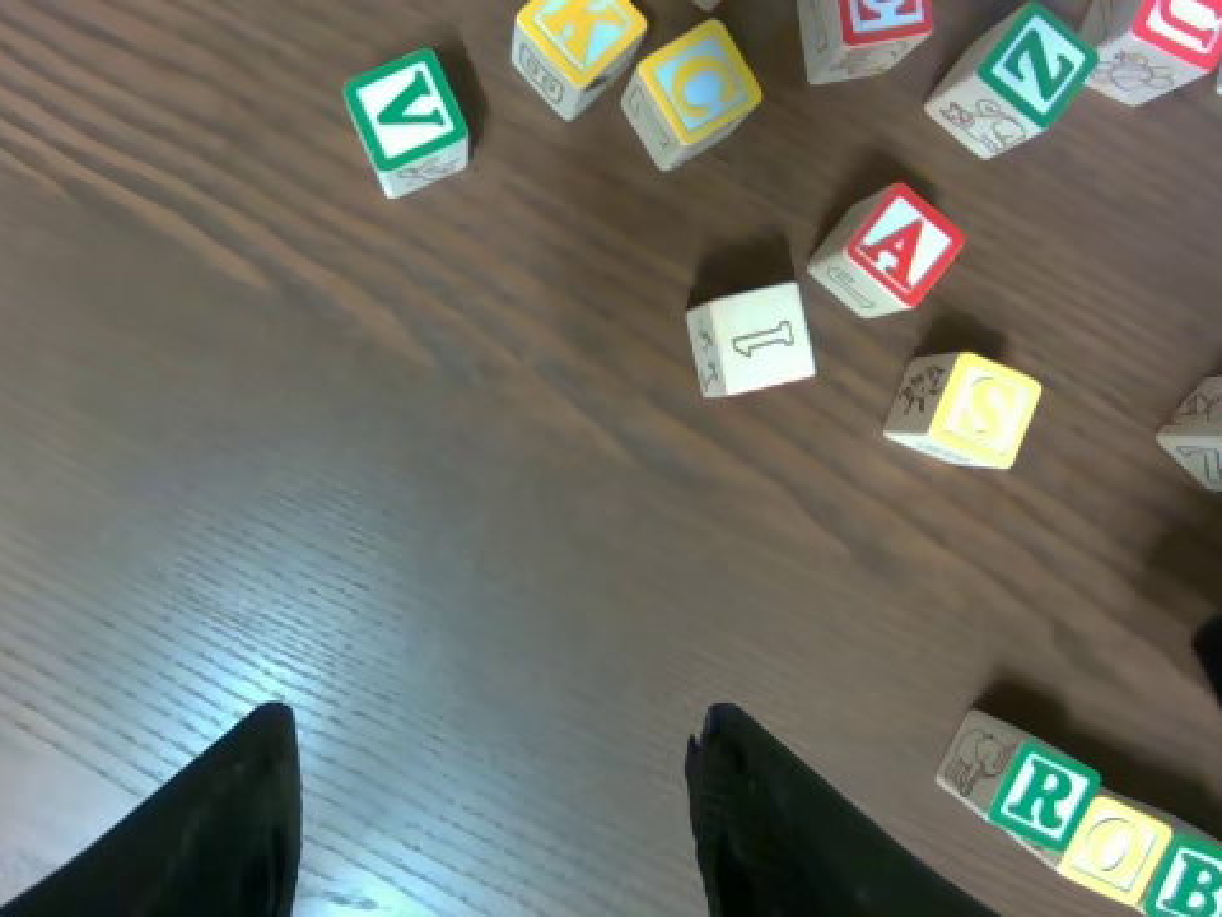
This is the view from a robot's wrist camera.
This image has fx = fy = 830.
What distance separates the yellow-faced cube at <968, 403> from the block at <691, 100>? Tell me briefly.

Straight line: 12.9 cm.

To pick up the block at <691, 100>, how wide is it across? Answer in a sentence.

It's about 3.8 cm across.

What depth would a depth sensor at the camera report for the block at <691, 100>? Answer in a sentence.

I'd say 25.2 cm.

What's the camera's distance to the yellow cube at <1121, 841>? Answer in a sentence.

It's about 26.8 cm away.

